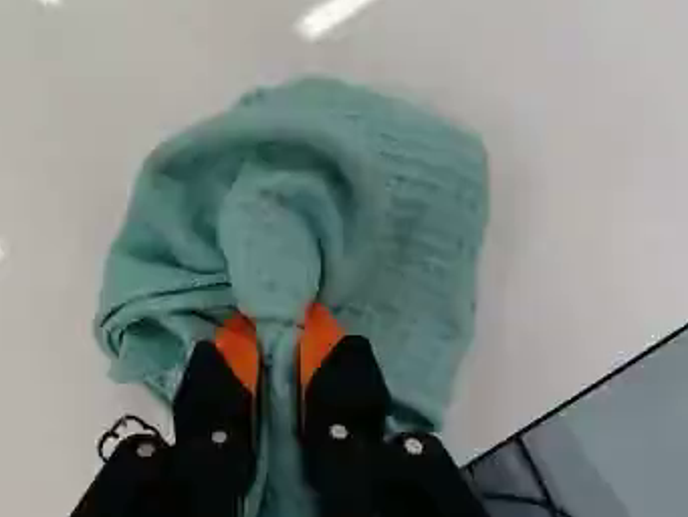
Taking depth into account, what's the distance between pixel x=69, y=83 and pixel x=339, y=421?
21.5 cm
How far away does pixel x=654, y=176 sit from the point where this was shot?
23.0 cm
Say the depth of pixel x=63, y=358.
22.0 cm
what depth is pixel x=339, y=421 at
12.1 cm
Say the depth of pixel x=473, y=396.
22.4 cm
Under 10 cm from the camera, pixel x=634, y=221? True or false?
False
